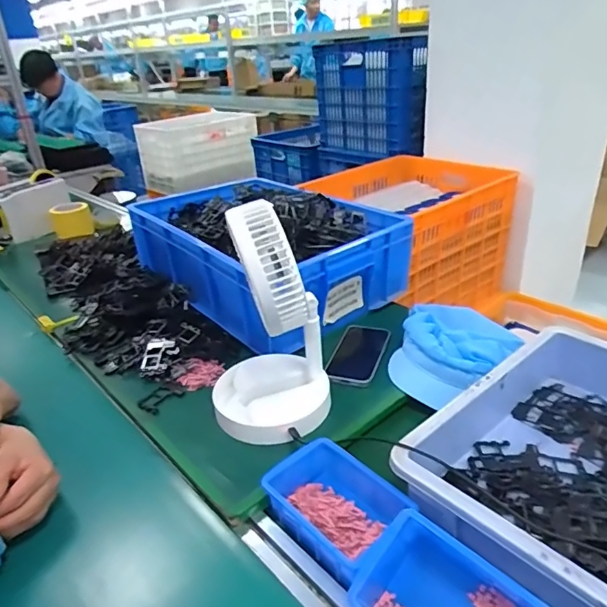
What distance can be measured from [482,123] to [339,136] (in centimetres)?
53.1

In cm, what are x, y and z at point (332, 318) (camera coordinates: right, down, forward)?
(5.0, 2.6, 85.1)

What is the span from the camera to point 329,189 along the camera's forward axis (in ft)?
5.362

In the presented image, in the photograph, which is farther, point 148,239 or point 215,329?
point 148,239

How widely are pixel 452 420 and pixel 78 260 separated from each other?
90.8 cm

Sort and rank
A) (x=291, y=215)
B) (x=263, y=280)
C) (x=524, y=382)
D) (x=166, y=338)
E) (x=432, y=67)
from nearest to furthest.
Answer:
(x=263, y=280), (x=524, y=382), (x=166, y=338), (x=291, y=215), (x=432, y=67)

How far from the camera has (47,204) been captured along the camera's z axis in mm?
1428

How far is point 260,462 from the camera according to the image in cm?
60.6

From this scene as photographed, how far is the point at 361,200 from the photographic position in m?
1.625

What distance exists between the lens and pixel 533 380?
27.44 inches

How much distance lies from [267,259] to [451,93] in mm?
1287

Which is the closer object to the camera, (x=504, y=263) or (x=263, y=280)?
(x=263, y=280)

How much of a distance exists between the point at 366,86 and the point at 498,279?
77.6 centimetres

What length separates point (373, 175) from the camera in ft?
5.451

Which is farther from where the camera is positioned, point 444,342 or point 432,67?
point 432,67

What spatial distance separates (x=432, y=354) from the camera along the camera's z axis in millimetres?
712

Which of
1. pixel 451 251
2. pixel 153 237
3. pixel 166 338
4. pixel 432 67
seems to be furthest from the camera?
pixel 432 67

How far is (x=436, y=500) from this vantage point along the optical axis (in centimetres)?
48.4

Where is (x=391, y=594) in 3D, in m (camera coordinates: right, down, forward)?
(0.082, 0.269, 0.461)

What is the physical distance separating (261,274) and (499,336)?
43.1 cm

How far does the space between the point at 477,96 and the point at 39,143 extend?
171.6cm

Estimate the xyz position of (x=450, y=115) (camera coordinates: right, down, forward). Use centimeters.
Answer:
(46.9, -60.1, 159.2)

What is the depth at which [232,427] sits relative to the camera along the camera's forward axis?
0.652 m
